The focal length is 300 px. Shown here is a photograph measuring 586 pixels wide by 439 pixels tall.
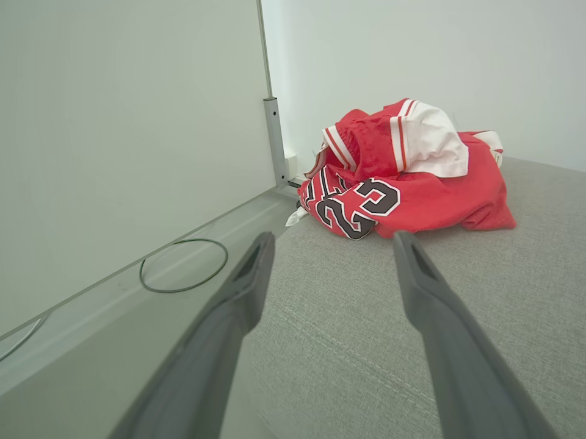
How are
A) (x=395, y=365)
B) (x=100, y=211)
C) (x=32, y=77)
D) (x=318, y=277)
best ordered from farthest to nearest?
(x=100, y=211) → (x=32, y=77) → (x=318, y=277) → (x=395, y=365)

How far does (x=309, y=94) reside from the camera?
1016 mm

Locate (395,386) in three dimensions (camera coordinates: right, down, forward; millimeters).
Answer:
(77, 126, 210)

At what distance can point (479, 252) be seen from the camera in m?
0.278

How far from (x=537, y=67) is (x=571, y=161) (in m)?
0.211

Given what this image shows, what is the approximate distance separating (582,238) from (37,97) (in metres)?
0.883

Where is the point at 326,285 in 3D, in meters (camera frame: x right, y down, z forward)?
(0.035, 0.067, 0.300)

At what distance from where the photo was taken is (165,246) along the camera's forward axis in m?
0.902

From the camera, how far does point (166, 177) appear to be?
83.9 cm

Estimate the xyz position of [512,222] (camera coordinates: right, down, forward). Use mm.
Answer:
(239, 2, 296)

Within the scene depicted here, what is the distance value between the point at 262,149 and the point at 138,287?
58.3 centimetres

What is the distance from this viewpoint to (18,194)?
624 millimetres

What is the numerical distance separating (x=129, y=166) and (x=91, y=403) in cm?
51.6

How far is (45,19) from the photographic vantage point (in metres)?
0.577

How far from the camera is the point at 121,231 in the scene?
2.604 ft

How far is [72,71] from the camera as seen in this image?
63.2 cm

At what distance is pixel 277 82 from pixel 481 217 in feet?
3.219

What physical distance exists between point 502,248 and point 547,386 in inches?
5.44

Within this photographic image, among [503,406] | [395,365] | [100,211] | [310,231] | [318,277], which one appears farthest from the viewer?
[100,211]

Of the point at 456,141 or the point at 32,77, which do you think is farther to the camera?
the point at 32,77

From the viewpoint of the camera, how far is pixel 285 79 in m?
1.068

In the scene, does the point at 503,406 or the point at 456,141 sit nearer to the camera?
the point at 503,406

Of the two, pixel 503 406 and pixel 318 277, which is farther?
pixel 318 277
